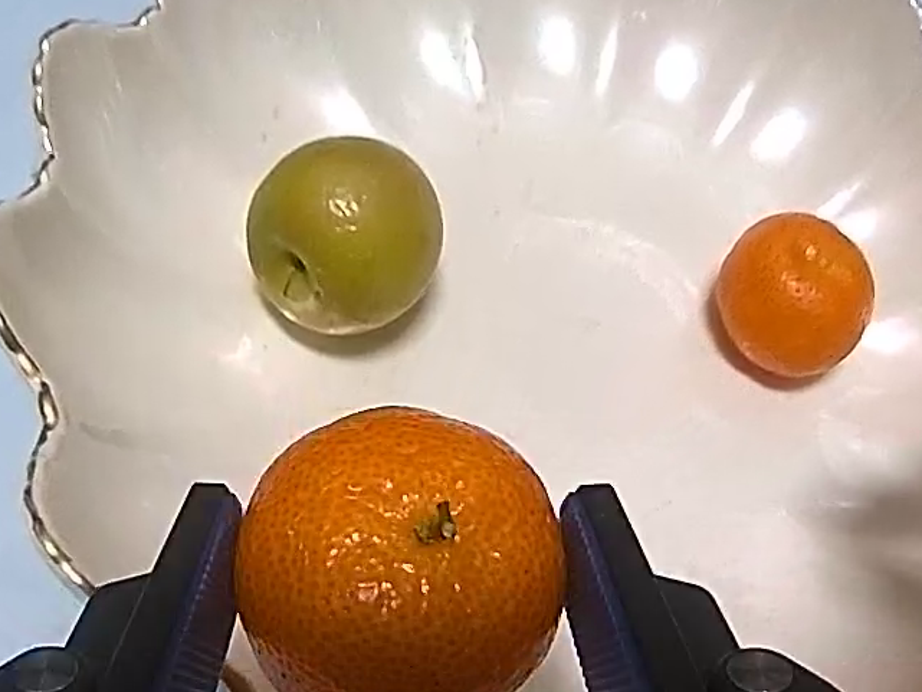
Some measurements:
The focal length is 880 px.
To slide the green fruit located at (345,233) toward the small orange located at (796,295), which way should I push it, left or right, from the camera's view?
right
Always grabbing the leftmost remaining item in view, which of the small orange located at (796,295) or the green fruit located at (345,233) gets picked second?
the small orange
